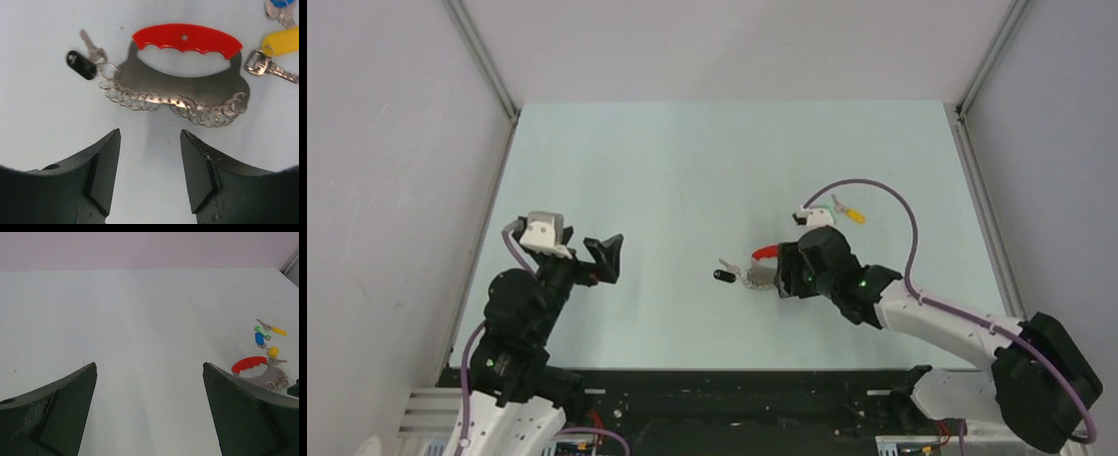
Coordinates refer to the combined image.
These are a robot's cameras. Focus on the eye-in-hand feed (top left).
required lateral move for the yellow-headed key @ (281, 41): Right.
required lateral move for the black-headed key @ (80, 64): Left.
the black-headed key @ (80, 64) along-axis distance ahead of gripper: 10.8 centimetres.
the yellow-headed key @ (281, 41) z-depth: 17.3 centimetres.
